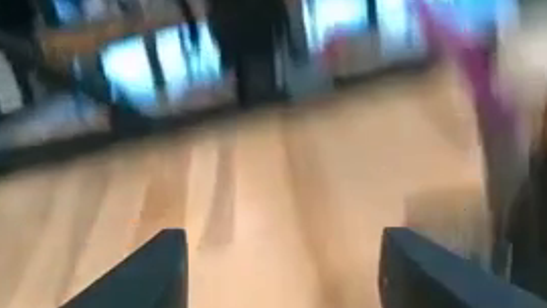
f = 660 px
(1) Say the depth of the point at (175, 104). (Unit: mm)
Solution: 762 millimeters
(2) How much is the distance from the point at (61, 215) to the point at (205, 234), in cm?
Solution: 17.3 centimeters
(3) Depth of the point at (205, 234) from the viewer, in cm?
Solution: 51.6 centimeters
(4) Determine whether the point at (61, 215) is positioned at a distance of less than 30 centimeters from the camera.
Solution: no
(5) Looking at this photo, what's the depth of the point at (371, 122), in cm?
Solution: 64.2 centimeters
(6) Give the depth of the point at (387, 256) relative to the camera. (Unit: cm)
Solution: 11.2 centimeters
